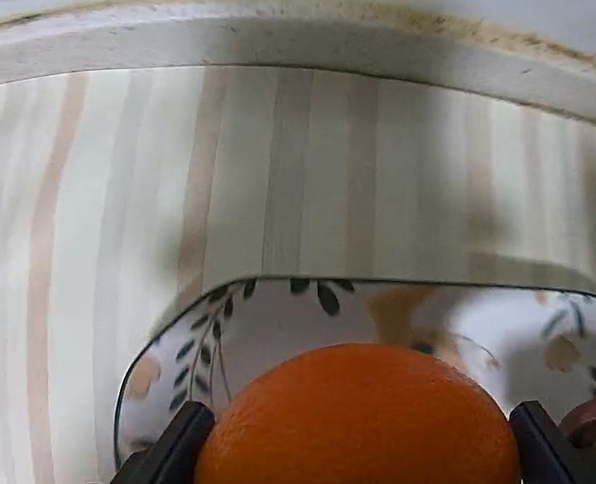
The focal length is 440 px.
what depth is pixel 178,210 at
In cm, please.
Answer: Around 20.4 cm
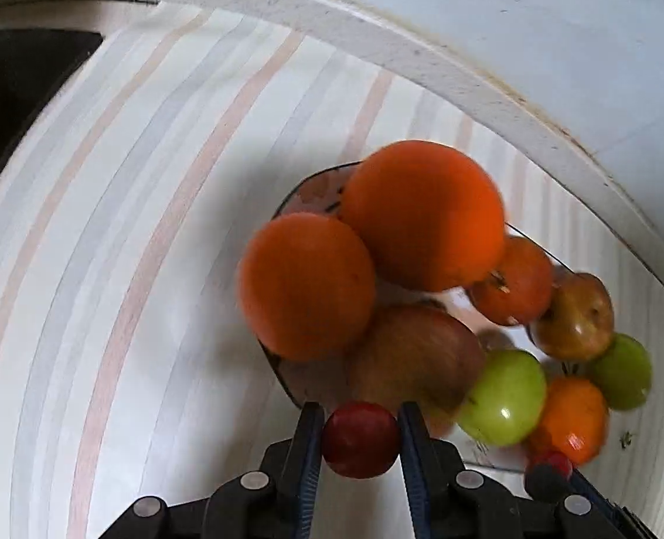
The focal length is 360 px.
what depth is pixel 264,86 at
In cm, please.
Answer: Around 23.3 cm
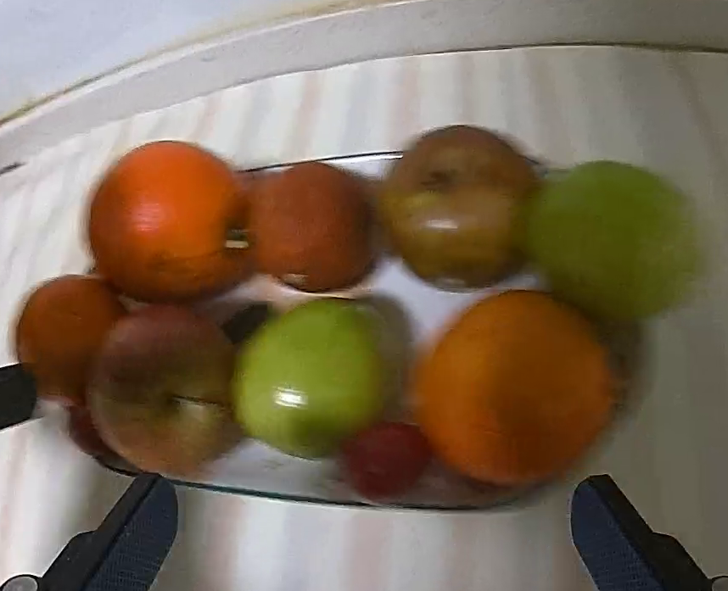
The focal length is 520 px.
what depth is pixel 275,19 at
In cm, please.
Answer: Around 30.8 cm
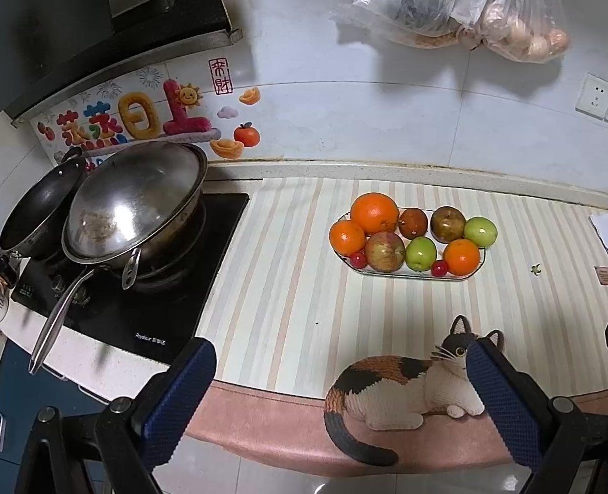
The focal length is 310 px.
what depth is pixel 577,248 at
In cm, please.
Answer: Around 47.1 cm
